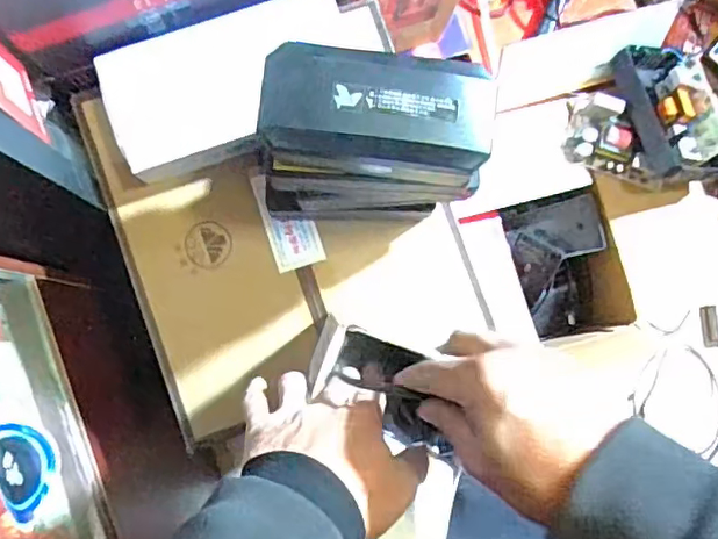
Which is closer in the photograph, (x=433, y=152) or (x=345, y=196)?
(x=433, y=152)

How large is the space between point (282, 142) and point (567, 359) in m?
0.760

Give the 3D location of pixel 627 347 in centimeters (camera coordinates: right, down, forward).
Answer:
(51.5, 15.0, 131.2)

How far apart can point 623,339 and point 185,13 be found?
3.345 feet

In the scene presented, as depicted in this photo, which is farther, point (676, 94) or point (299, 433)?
point (676, 94)

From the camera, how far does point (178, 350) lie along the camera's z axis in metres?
0.693

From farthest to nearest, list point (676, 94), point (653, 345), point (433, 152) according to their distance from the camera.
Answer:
1. point (653, 345)
2. point (676, 94)
3. point (433, 152)

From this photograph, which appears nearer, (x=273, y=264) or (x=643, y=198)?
(x=273, y=264)

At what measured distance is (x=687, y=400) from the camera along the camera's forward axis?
131.0 centimetres

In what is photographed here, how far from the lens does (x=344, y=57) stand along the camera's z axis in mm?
471

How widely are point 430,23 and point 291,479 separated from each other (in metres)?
0.746

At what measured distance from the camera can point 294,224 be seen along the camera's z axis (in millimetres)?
709

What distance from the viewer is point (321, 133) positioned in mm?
483

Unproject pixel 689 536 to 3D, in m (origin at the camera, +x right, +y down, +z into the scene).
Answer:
(0.142, 0.115, 0.294)

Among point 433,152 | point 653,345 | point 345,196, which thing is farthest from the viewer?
point 653,345

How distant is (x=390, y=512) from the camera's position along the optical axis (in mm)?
401

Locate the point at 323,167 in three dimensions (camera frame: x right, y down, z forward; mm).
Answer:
(-27, -77, 517)

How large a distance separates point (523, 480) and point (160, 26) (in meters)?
0.530

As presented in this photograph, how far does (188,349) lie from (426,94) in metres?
0.372

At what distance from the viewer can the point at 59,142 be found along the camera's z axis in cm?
67.4

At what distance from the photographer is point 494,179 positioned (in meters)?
1.087

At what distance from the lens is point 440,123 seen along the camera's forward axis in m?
0.472

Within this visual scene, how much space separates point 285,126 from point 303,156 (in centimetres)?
3.1
